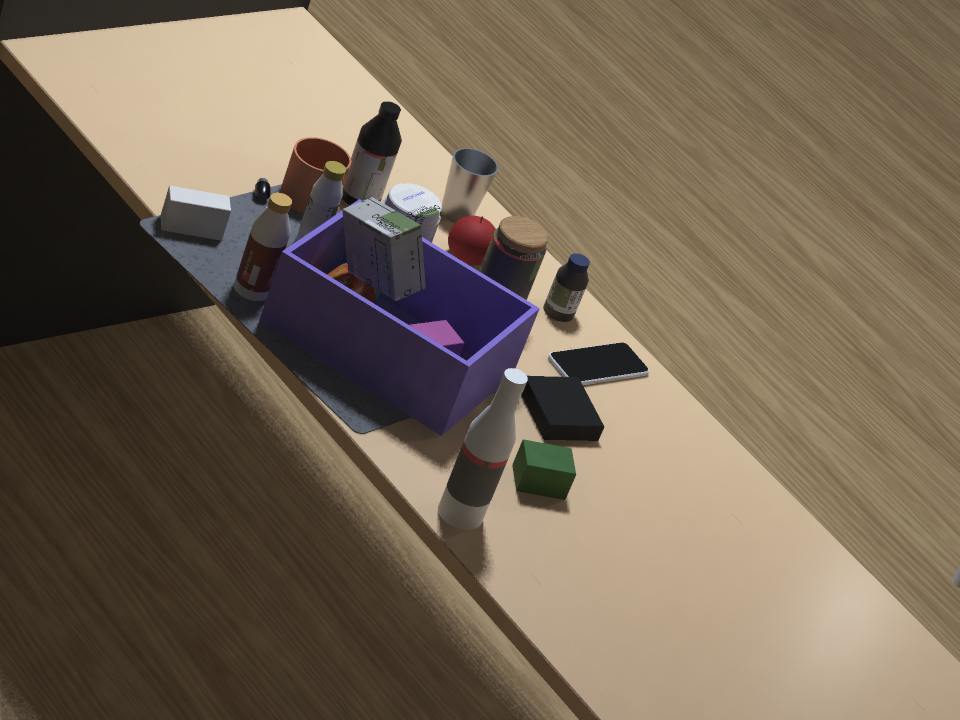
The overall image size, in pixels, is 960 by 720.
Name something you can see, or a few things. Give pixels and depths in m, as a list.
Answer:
- bottle (323, 198): 3.696 m

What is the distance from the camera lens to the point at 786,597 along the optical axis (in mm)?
3467

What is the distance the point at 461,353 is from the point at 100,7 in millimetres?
837

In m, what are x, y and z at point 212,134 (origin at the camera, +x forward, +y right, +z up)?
(3.912, -0.394, 0.332)

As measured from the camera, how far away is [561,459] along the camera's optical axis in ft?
11.393

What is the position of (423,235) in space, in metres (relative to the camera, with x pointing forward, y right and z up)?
(3.685, -0.078, 0.173)

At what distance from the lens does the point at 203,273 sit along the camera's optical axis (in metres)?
3.628

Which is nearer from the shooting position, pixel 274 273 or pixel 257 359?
pixel 274 273

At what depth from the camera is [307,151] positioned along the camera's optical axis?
384.8cm

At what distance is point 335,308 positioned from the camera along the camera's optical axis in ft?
11.508

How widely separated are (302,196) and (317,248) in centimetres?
22.2

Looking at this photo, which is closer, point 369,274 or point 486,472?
point 486,472

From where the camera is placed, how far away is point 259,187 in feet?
12.468

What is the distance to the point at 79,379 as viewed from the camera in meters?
4.376

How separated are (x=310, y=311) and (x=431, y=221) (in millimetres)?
253

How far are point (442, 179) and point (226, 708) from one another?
853mm

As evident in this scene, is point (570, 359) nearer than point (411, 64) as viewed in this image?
Yes

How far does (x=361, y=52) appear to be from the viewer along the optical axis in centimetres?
550.1
